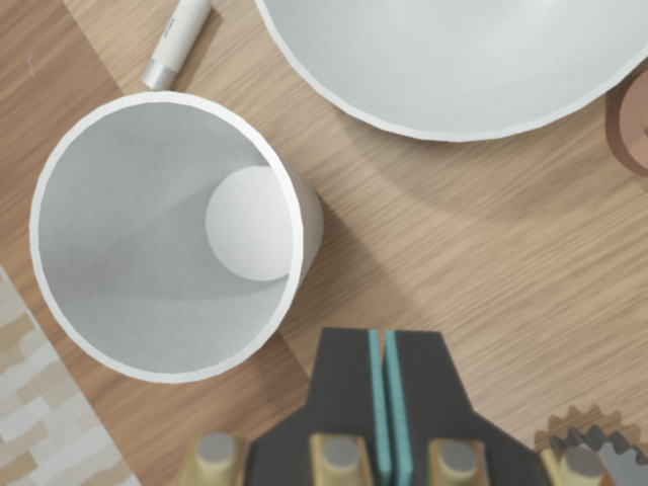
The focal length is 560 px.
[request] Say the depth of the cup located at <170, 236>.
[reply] 25.3 cm
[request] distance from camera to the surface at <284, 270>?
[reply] 27.9 cm
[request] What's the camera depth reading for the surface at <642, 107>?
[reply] 23.1 cm
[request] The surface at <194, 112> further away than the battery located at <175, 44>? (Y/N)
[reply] N
